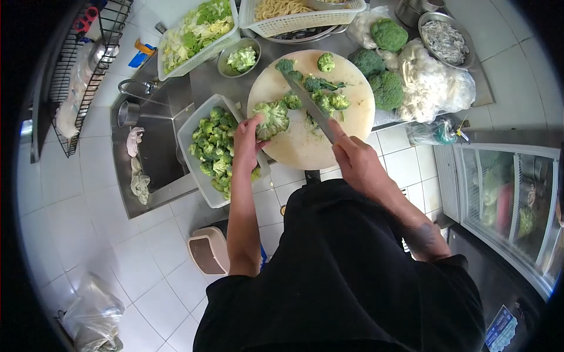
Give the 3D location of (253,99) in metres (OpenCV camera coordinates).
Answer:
(-0.127, -0.238, 0.487)

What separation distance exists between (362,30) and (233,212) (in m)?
0.677

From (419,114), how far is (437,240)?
39.7 cm

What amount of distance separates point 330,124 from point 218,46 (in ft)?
1.513

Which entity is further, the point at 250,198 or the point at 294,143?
the point at 294,143

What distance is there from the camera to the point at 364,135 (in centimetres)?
45.1

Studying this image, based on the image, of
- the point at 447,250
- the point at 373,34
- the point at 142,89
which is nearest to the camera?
the point at 447,250

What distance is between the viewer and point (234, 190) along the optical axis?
1.276 feet

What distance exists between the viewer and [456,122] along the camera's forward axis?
0.578 m

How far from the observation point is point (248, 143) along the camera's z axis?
38.5 cm

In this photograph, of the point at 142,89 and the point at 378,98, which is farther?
the point at 142,89

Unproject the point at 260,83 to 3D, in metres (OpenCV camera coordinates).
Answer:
(-0.107, -0.288, 0.477)

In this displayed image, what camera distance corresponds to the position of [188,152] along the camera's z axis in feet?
1.963

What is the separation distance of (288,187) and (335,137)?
3.695ft

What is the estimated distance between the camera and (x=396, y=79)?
0.413m

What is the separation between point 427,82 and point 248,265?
0.704 metres

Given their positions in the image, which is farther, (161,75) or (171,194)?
(171,194)

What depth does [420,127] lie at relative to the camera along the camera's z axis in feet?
2.577

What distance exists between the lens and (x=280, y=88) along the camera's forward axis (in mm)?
498

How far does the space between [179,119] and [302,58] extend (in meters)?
1.036

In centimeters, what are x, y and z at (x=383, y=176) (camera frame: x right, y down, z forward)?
(15.3, -0.8, 29.1)

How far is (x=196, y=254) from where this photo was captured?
39.02 inches

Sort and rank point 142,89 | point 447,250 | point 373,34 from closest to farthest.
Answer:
1. point 447,250
2. point 373,34
3. point 142,89
